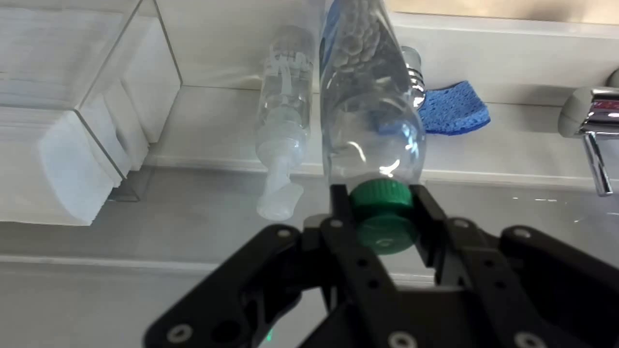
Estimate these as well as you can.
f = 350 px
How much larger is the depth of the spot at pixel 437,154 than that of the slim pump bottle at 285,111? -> 73 millimeters
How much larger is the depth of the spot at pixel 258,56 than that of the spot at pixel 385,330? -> 295 millimeters
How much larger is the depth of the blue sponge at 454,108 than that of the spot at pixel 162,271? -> 73 millimeters
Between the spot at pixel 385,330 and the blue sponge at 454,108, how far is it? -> 336 millimeters
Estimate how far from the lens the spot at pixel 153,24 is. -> 319 millimeters
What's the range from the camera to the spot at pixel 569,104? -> 350 millimeters
